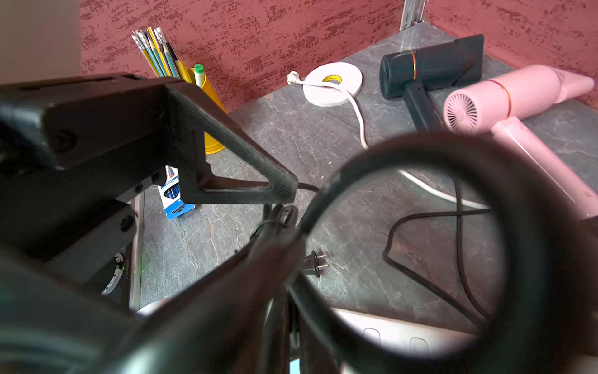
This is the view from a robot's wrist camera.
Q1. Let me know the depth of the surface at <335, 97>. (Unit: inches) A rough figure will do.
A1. about 16 inches

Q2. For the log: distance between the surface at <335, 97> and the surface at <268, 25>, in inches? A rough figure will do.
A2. about 8 inches

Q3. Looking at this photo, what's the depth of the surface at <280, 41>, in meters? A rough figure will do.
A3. about 0.47 meters

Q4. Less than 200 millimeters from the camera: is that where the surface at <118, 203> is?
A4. yep

